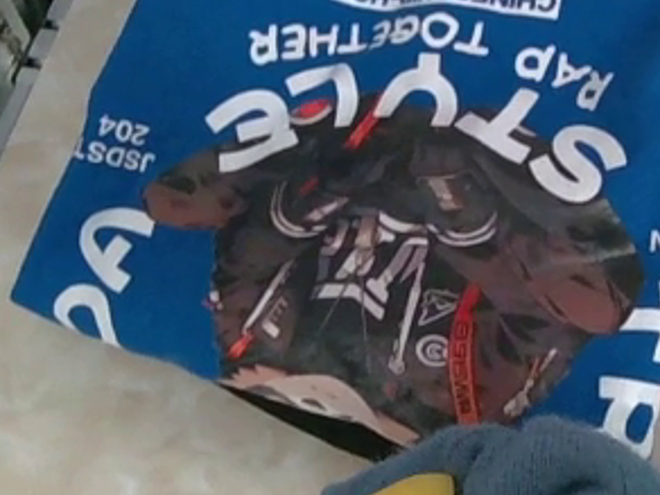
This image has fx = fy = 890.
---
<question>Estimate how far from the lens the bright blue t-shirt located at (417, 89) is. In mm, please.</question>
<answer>Approx. 324 mm</answer>
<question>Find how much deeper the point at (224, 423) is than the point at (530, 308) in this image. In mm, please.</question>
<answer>Approx. 108 mm</answer>
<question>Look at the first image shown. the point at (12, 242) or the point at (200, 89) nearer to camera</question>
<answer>The point at (200, 89)</answer>
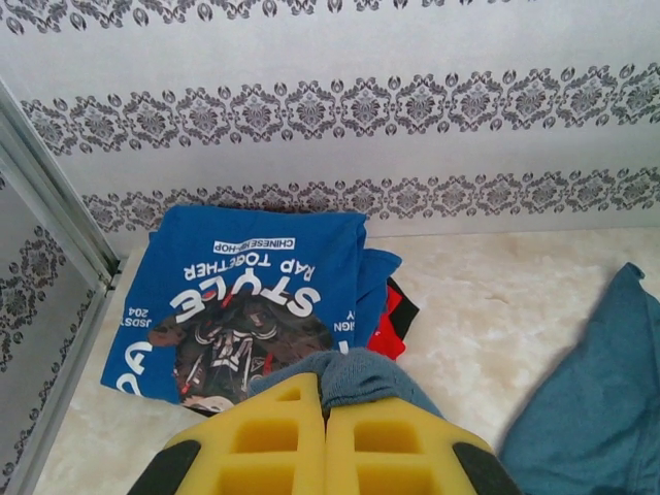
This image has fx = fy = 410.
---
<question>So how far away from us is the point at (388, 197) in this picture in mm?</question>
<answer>Approx. 540 mm</answer>
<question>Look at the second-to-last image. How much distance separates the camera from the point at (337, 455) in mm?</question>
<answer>Approx. 385 mm</answer>
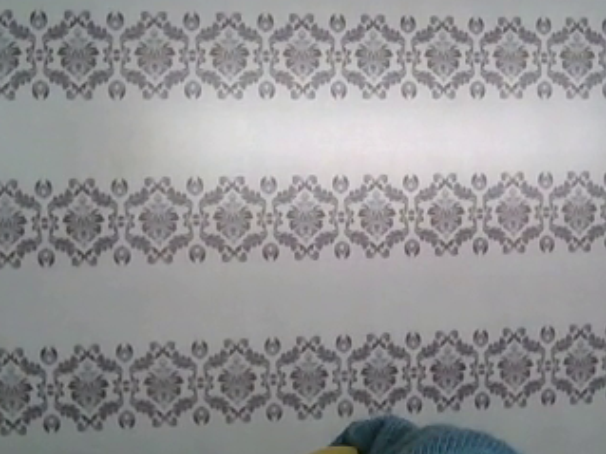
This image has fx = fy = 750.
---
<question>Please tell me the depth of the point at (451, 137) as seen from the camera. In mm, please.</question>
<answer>Approx. 630 mm</answer>
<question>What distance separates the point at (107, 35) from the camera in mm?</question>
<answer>Approx. 615 mm</answer>
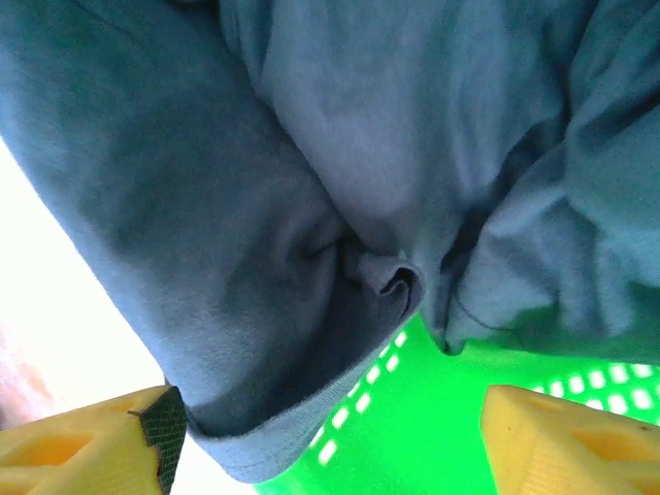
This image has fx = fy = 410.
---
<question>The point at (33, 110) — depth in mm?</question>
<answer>Approx. 110 mm</answer>
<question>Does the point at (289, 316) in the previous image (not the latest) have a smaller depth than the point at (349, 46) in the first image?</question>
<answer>No</answer>
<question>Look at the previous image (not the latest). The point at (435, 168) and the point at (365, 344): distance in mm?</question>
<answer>Approx. 161 mm</answer>
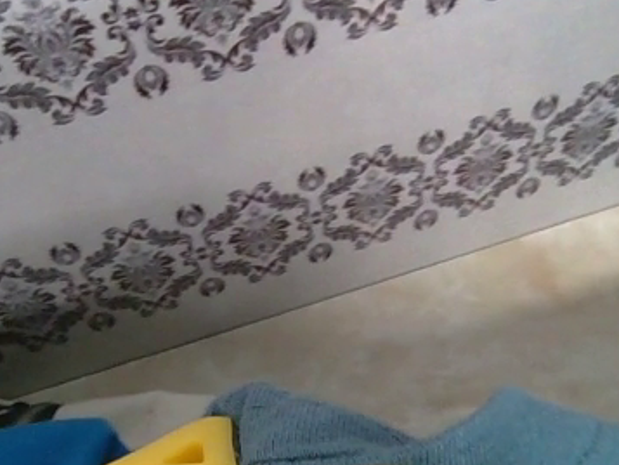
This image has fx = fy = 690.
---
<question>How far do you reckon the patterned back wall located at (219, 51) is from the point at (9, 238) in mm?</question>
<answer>Approx. 123 mm</answer>
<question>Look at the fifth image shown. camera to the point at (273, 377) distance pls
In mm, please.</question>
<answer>Approx. 366 mm</answer>
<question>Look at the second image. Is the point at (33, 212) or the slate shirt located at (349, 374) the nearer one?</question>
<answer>The slate shirt located at (349, 374)</answer>
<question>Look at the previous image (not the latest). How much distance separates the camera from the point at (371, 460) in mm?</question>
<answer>Approx. 144 mm</answer>
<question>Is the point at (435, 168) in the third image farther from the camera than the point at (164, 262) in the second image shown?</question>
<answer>Yes</answer>
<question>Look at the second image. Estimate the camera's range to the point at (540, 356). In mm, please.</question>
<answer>Approx. 456 mm</answer>
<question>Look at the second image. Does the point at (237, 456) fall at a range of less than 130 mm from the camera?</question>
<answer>Yes</answer>
